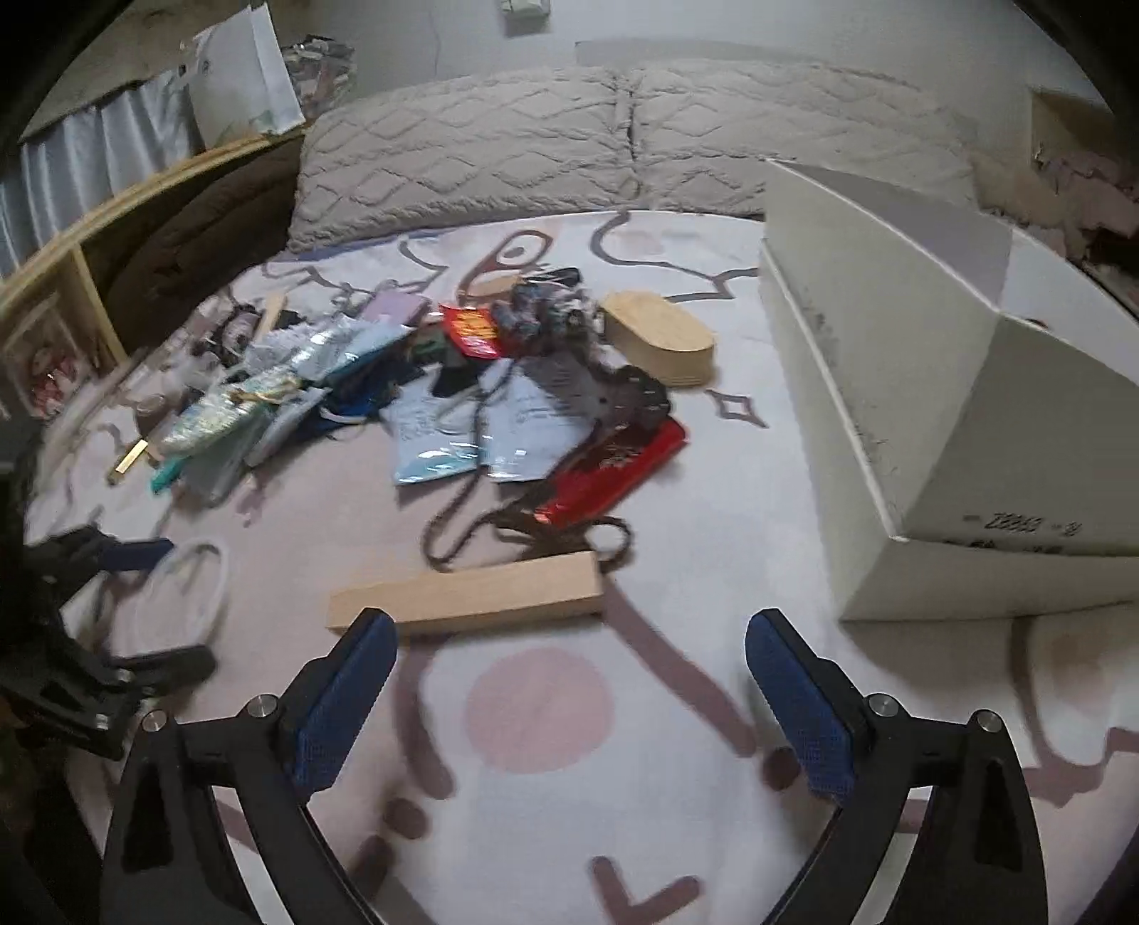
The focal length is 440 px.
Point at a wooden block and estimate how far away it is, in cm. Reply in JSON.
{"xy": [559, 585], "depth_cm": 13.6}
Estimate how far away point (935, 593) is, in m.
0.108
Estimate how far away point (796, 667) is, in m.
0.081
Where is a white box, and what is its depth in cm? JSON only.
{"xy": [915, 265], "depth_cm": 7.9}
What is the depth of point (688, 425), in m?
0.203
